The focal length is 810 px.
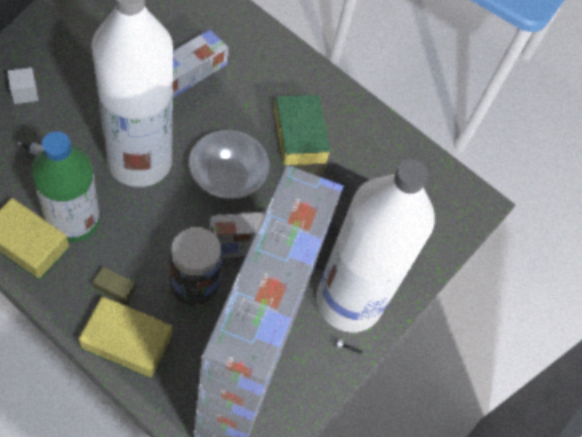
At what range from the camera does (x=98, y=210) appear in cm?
103.5

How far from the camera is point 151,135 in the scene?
3.258 ft

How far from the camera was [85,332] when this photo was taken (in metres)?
0.945

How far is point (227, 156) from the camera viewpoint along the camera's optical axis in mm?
1124

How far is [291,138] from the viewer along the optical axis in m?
1.119

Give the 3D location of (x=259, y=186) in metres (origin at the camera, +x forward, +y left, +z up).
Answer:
(1.075, 0.041, 0.042)

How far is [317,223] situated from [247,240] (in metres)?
0.288

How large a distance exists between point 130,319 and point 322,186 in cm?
33.0

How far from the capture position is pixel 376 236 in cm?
82.2

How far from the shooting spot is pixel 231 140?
111.8 centimetres

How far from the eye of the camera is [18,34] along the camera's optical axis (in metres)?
1.184

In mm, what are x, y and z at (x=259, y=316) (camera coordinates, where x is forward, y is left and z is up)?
(693, 27, -84)

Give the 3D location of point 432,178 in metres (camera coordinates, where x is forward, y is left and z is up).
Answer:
(1.158, -0.201, 0.056)

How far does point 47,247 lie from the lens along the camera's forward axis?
987 mm
